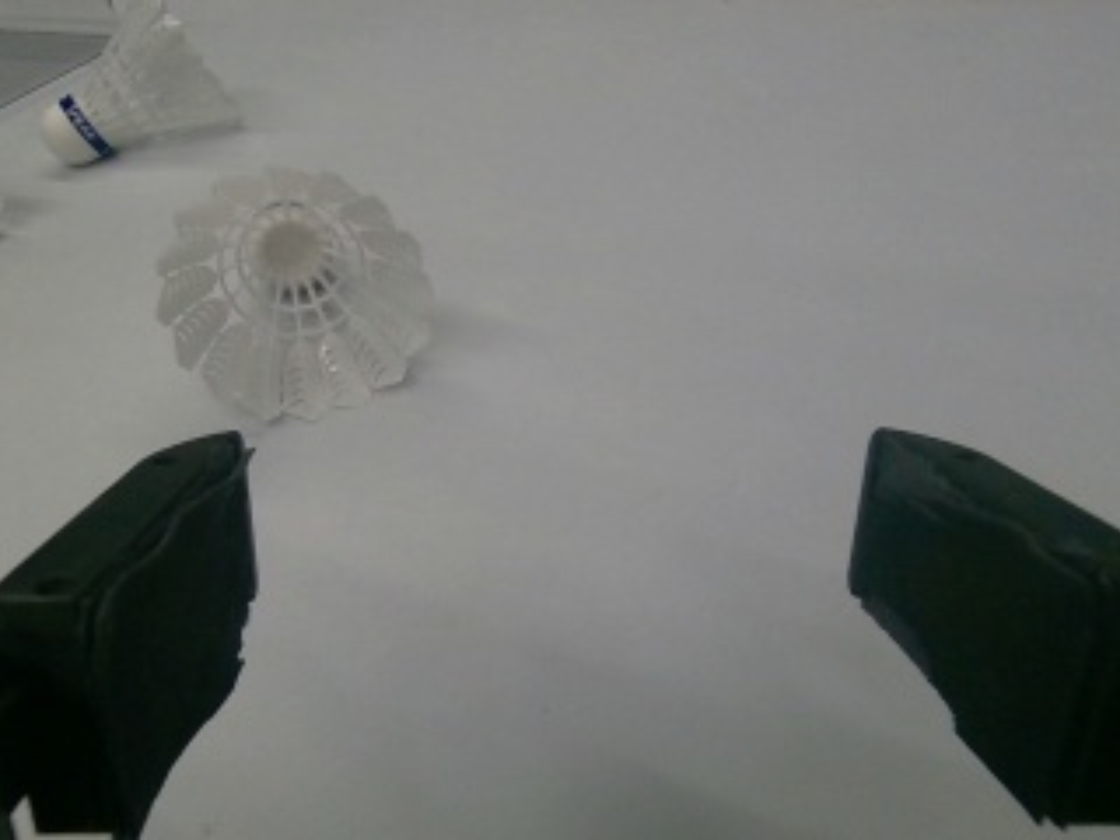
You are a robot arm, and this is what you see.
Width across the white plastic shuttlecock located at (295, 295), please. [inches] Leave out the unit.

2.5

